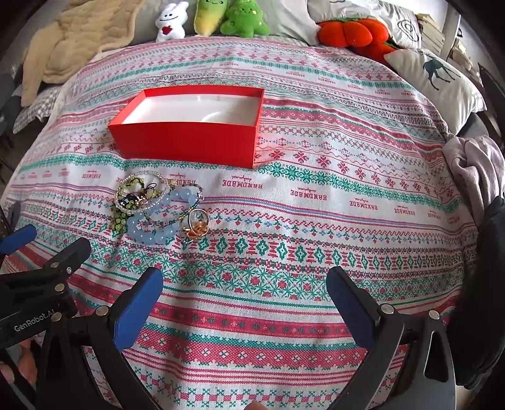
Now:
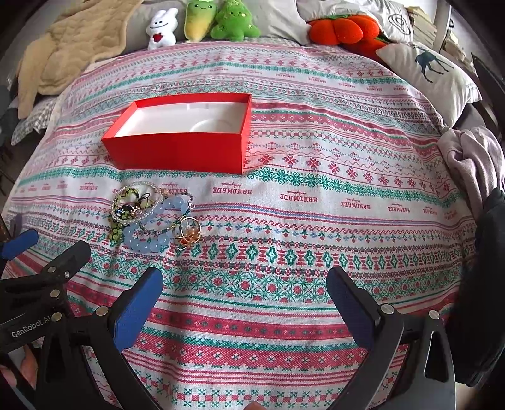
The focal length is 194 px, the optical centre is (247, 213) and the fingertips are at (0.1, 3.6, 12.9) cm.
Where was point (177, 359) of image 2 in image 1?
[181, 357]
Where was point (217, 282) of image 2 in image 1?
[226, 277]
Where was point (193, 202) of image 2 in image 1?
[202, 194]
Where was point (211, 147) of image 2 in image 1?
[223, 138]
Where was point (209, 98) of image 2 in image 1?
[220, 90]
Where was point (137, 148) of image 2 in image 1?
[145, 136]
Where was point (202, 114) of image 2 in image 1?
[213, 106]
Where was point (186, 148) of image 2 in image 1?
[196, 138]
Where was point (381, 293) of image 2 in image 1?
[386, 293]
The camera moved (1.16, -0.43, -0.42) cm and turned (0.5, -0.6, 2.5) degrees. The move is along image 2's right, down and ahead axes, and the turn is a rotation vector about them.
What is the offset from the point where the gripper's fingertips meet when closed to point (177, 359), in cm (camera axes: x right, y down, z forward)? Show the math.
Match in image 1: (181, 357)
Lens distortion: too large to triangulate
Depth ≈ 11.4 cm
Right of the camera ≈ -5.5 cm
Down from the camera ≈ 11.6 cm
Offset = (right, down, depth) - fingertips = (-5.5, 11.6, 11.4) - (0.1, 3.6, 12.9) = (-5.6, 8.0, -1.5) cm
Between the fingers? no
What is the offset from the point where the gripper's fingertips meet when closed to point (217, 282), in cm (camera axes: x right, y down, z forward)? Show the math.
Match in image 1: (226, 277)
Lens distortion: small
Without the rotation = (226, 277) rotated by (-0.5, 0.6, -2.5) degrees = (231, 280)
Shift in x = 231 - 217 = 14 px
Pixels from centre = 231 - 247 = -16 px
Depth = (focal length · move right - pixels from centre · move ahead) / shift = (194 · 1.16 - (-16) · (-0.42)) / 14 = (225.04 - 6.72) / 14 = 218.32 / 14 = 15.6 cm
Right of the camera ≈ -2.5 cm
Down from the camera ≈ 5.8 cm
Offset = (right, down, depth) - fingertips = (-2.5, 5.8, 15.6) - (0.1, 3.6, 12.9) = (-2.6, 2.2, 2.7) cm
Between the fingers? no
